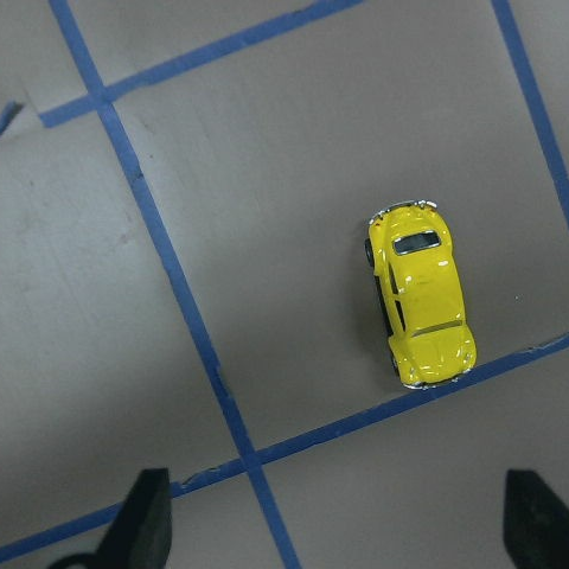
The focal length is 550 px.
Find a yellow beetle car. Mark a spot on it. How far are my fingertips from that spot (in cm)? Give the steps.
Where the fingertips would meet: pixel (332, 483), depth ≈ 16.0 cm
Yellow beetle car: pixel (409, 243), depth ≈ 29.4 cm
Ahead = object depth − fingertip depth = 29.4 − 16.0 = 13.4 cm
Right of the fingertips ≈ 5.1 cm
Down from the fingertips ≈ -8.0 cm
Total distance = √(ahead² + right² + down²) = √(13.4² + 5.1² + (-8.0)²) = 16.4 cm
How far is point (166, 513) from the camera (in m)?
0.14
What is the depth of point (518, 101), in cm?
31.1
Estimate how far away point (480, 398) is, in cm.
33.5
